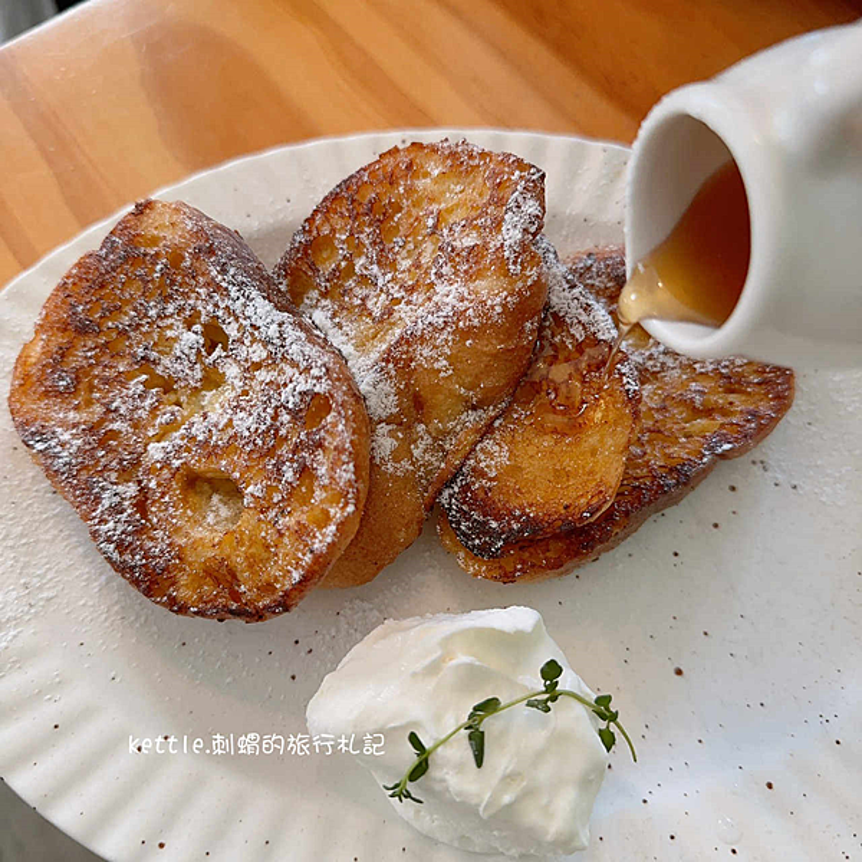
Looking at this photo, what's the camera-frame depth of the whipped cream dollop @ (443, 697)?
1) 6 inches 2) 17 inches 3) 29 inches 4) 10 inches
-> 4
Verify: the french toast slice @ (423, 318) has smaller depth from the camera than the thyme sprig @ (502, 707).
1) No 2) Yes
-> 1
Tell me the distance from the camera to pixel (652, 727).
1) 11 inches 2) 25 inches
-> 1
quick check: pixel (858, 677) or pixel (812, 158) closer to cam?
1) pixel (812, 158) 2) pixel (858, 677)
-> 1
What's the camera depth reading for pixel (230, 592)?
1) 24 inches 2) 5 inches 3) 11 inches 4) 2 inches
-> 3
